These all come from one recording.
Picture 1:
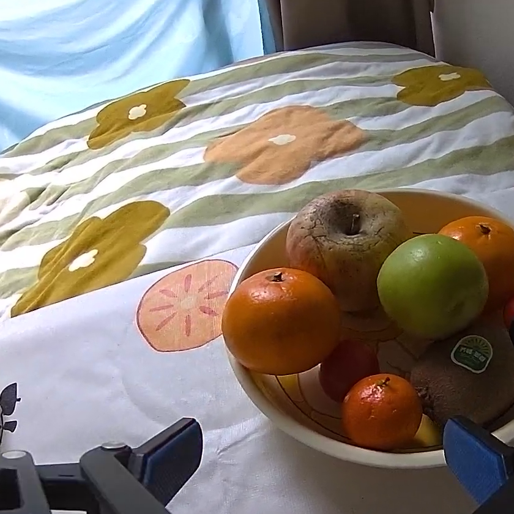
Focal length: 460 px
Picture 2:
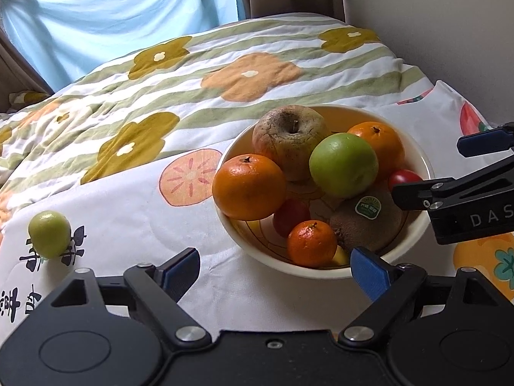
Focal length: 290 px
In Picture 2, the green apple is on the right.
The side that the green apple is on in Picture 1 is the right.
